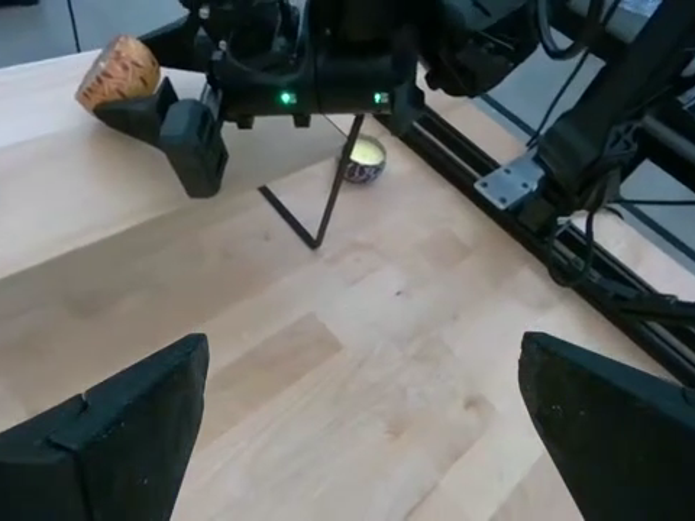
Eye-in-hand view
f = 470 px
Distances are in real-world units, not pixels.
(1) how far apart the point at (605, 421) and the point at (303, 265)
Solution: 42.4 centimetres or so.
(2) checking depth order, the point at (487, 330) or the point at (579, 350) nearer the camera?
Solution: The point at (579, 350) is closer to the camera.
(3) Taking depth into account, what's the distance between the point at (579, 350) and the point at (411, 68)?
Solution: roughly 24.6 centimetres
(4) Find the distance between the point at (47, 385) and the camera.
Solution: The camera is 35.8 centimetres from the point at (47, 385).
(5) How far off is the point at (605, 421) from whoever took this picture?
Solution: It's 8.1 centimetres away.
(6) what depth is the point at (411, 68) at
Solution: Estimated at 29.8 centimetres.
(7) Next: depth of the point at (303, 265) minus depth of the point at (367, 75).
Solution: My estimate is 20.7 centimetres.
